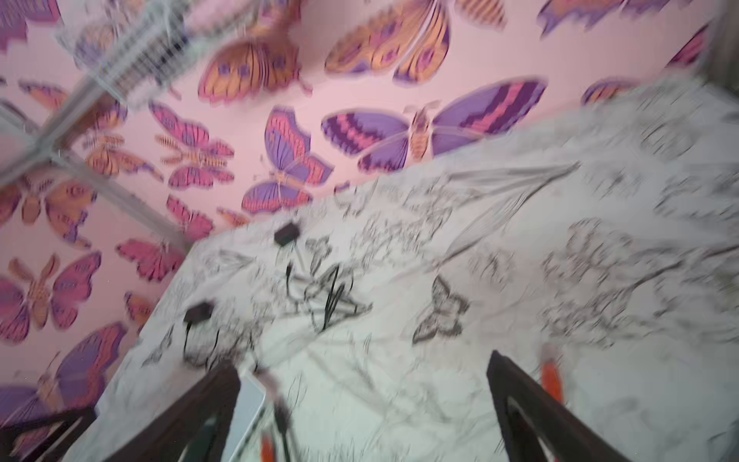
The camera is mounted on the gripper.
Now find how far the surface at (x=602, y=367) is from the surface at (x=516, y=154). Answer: ~11.5 in
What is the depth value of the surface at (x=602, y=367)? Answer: ~8.9 in
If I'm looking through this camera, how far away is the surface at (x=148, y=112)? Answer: ~21.4 in
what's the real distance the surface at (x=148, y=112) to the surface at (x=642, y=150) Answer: ~32.9 in
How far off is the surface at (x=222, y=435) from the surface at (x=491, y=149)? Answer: ~19.2 in
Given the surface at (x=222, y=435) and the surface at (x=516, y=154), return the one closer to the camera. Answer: The surface at (x=222, y=435)
